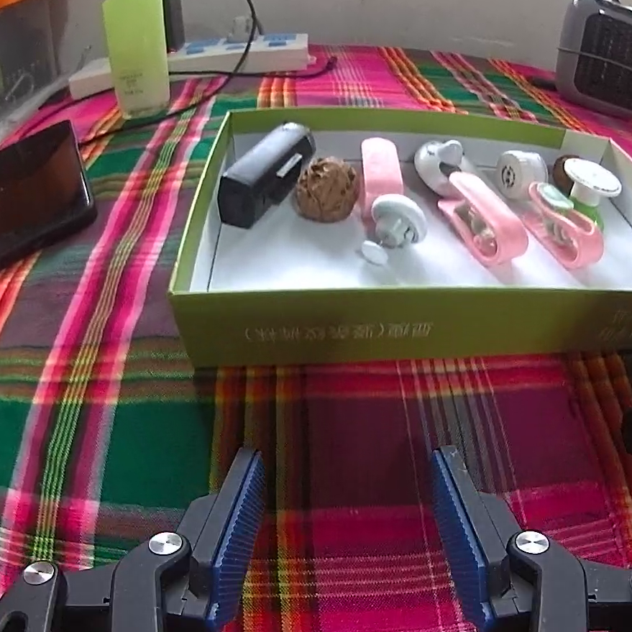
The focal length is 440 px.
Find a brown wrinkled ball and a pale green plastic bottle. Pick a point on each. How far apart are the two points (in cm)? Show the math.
Brown wrinkled ball: at (327, 189), depth ≈ 18.4 cm
Pale green plastic bottle: at (136, 33), depth ≈ 24.5 cm
Offset in the image plane ≈ 22.4 cm
Depth offset = 24.5 - 18.4 = 6.1 cm
Distance = √(offset in the image plane² + depth offset²) = √(22.4² + 6.1²) = 23.2 cm
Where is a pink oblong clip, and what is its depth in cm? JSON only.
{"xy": [381, 173], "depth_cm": 19.3}
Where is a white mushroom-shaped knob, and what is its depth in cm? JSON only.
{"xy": [395, 223], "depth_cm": 18.0}
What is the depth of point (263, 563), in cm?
11.1
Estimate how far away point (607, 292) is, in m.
0.133
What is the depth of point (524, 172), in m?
0.208
